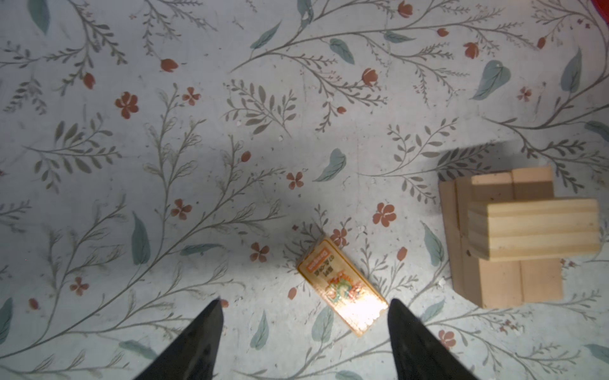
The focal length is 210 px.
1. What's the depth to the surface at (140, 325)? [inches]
Approximately 6.0 in.
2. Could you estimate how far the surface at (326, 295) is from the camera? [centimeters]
It's roughly 14.0 cm from the lens.
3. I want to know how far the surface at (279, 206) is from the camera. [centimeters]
I'd estimate 15.4 cm.
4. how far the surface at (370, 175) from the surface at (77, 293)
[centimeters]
About 22.2 cm.
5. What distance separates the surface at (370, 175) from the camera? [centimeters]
It's 15.5 cm away.
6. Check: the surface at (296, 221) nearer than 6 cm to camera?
no
